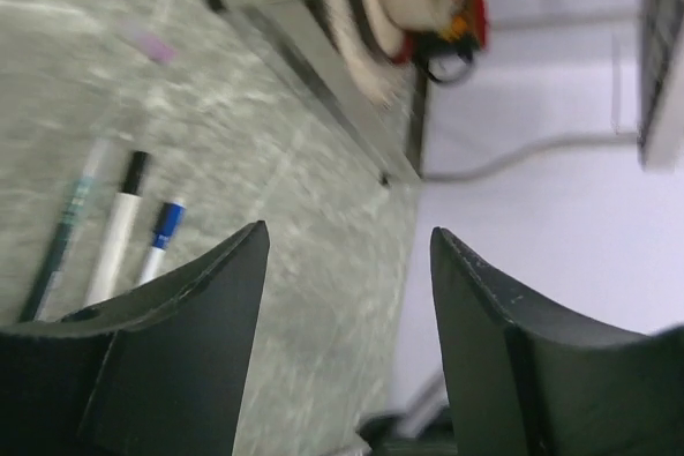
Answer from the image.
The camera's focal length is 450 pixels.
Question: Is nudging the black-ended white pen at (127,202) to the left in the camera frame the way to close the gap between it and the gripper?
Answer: no

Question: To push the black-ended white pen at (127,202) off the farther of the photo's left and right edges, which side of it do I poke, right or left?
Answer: left

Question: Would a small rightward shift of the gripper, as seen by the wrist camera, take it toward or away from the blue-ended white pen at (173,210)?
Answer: away from

